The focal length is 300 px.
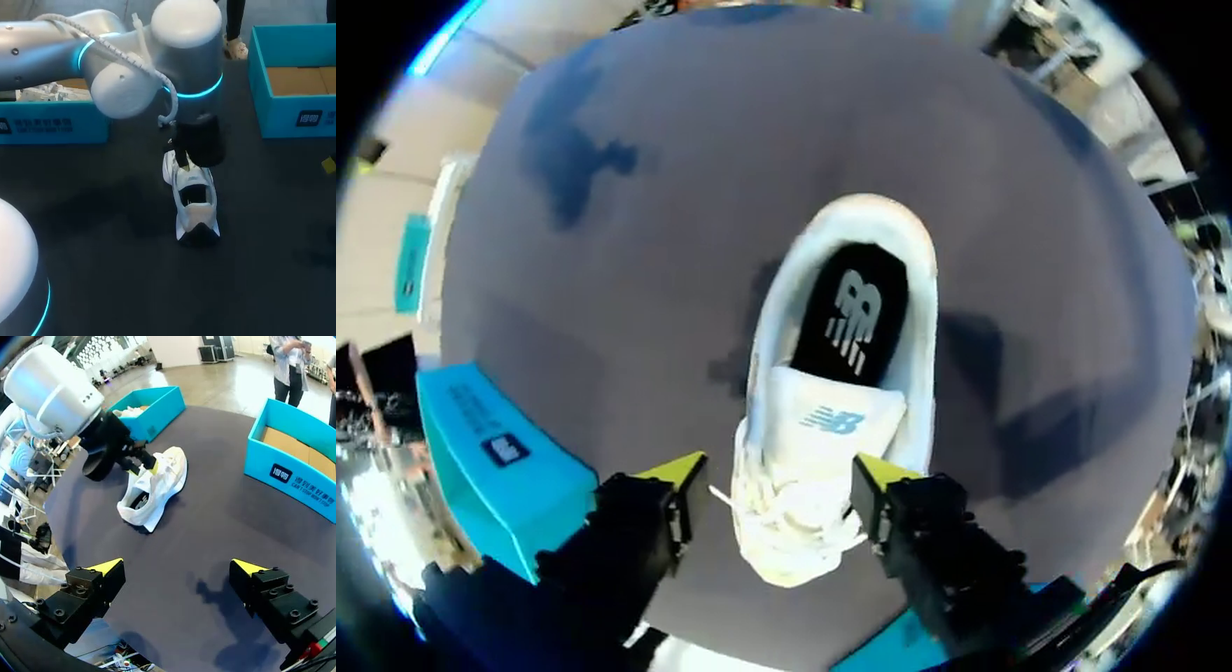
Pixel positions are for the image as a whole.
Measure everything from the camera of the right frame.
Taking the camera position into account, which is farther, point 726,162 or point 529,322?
point 529,322

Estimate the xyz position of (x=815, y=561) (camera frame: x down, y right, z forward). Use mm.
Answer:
(127, 20, 136)

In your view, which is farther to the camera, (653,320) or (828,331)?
(653,320)

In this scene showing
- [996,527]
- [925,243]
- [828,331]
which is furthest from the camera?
[996,527]

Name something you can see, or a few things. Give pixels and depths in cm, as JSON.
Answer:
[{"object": "tongue", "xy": [829, 419], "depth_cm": 12.3}]

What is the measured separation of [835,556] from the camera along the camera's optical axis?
0.139 meters

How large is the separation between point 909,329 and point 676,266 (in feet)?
0.618

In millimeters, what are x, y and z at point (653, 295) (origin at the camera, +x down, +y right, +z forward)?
(-41, -112, 240)

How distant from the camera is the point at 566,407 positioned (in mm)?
269

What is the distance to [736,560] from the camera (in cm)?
25.2

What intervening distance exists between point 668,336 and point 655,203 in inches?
4.91

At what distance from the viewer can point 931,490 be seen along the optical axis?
0.071 meters

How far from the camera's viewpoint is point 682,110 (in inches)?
8.72

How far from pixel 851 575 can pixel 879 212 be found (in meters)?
0.328

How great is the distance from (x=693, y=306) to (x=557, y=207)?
23.7 cm

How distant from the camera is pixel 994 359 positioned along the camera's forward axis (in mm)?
202

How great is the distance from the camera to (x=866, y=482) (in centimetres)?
9.0

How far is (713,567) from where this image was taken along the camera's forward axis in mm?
259
